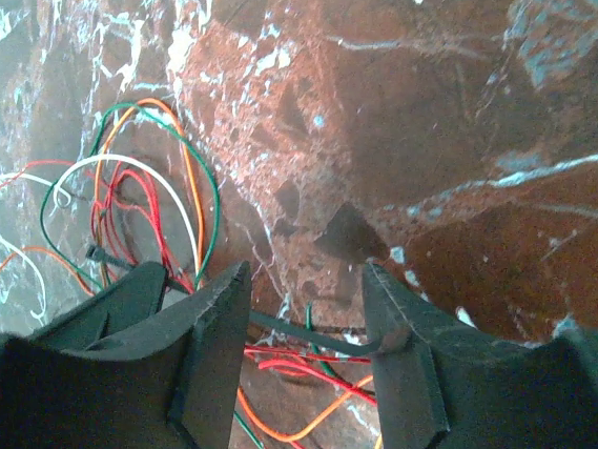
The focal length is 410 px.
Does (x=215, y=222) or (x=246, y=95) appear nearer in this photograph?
(x=246, y=95)

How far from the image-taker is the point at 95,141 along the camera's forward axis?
27.1 centimetres

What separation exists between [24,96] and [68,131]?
0.268ft

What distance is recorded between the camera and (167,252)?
0.24 meters

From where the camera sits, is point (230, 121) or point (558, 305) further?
point (230, 121)

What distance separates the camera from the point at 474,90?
11.9 cm

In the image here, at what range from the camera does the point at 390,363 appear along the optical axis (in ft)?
0.33

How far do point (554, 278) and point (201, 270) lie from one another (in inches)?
6.41

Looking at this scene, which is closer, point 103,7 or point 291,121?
point 291,121

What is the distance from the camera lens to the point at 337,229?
16.0cm

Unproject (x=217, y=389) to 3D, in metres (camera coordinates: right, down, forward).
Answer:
(-0.020, 0.039, 0.099)

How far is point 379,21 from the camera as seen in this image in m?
0.13

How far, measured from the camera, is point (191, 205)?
21.7cm

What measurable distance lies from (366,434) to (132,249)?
181 millimetres

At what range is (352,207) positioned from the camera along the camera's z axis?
0.15 metres

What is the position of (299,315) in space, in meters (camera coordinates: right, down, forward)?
(0.000, 0.040, 0.181)

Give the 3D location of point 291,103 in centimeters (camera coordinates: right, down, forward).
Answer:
(-0.3, -4.8, 16.3)

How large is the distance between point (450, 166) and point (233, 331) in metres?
0.08

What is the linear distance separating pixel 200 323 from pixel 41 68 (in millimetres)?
309

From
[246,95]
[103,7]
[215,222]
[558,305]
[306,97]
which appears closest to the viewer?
[558,305]

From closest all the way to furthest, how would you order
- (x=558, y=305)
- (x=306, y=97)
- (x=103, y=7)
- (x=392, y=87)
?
1. (x=558, y=305)
2. (x=392, y=87)
3. (x=306, y=97)
4. (x=103, y=7)

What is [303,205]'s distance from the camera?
0.553ft

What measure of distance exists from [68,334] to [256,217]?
10.5 centimetres
